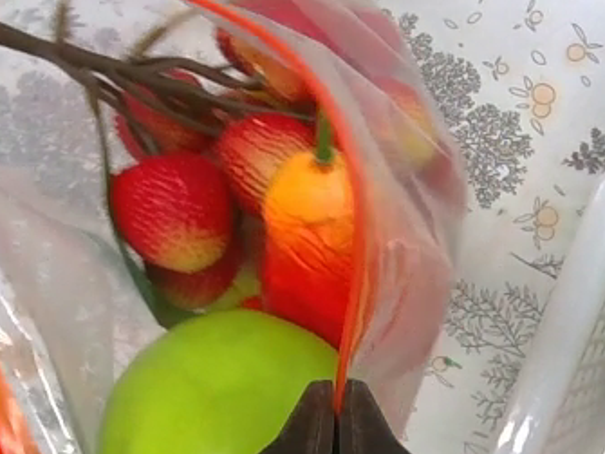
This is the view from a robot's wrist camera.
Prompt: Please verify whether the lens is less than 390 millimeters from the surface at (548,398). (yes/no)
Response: yes

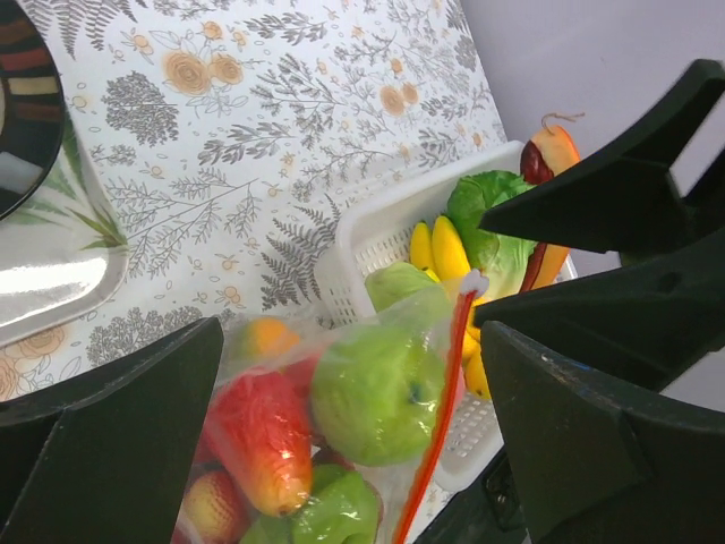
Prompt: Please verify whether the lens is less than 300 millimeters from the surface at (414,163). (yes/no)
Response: no

